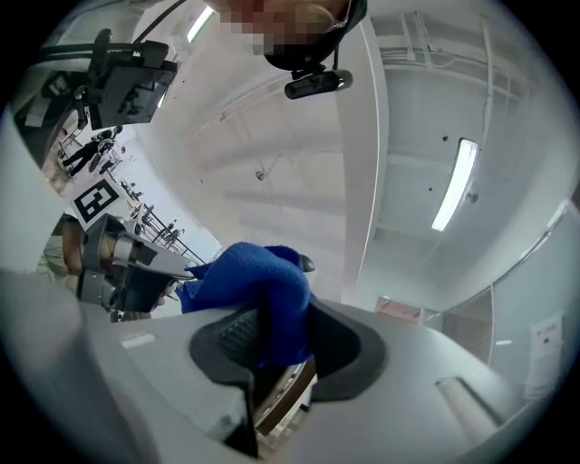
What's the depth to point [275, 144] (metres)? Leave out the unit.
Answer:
2.53
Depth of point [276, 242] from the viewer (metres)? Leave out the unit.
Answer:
5.40
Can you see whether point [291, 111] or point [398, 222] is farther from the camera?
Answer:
point [398, 222]
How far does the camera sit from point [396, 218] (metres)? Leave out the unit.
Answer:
2.38
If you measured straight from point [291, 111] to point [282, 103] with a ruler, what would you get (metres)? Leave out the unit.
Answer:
0.21
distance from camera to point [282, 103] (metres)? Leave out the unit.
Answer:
1.84
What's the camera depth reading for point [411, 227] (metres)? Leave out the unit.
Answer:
2.30
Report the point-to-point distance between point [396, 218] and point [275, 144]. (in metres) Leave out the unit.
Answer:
2.90
